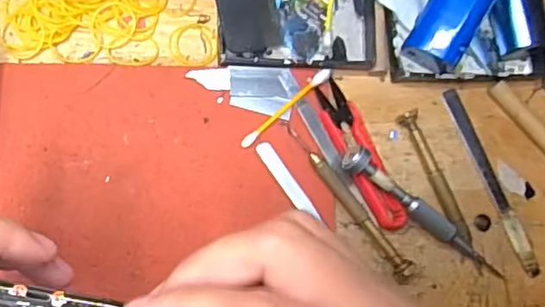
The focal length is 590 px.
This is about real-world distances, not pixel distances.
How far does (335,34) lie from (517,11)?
114mm

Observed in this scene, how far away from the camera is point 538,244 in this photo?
40.4cm

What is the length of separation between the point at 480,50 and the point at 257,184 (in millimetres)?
179

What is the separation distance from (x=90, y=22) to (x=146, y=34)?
3.4 centimetres

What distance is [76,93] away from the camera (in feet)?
1.114

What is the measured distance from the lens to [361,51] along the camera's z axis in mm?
386

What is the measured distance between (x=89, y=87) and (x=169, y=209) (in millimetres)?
87

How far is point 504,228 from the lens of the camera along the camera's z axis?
395 millimetres

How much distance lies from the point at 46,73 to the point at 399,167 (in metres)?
0.226

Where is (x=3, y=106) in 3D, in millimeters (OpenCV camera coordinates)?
(-157, -27, 326)

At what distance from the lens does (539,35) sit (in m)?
0.397

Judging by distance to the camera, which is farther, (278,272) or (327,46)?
(327,46)

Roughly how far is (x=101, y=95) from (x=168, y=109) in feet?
0.135

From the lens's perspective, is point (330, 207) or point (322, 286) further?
point (330, 207)

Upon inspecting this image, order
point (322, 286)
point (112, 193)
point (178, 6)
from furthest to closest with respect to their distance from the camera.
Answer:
point (178, 6), point (112, 193), point (322, 286)

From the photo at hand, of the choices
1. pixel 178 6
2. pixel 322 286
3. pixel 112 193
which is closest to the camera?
pixel 322 286

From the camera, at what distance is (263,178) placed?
14.06 inches

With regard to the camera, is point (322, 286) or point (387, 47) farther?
point (387, 47)

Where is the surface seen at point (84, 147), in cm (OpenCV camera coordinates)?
(-11.1, -0.3, 33.5)

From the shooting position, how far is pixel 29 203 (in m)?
0.320

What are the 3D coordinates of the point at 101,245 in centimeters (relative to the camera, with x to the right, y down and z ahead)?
(-10.0, 5.3, 33.0)

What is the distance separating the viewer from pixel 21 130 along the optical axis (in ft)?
1.072

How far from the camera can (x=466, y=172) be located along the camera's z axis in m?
0.398
